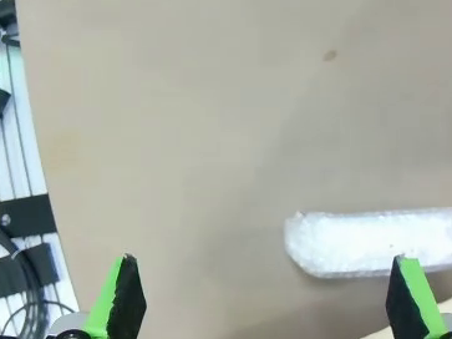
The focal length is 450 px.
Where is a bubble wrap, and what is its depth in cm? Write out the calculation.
Position in the image: (335, 246)
Endpoints: (381, 211), (383, 274)
Span in pixels = √((383 - 381)² + (274 - 211)²) = 63 px
Physical span ≈ 5.4 cm
Depth = focal length × physical span / span in pixels = 450 × 5.4 / 63 = 38.6 cm
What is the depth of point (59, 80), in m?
0.522
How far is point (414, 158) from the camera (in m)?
0.465
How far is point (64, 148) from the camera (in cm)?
49.7
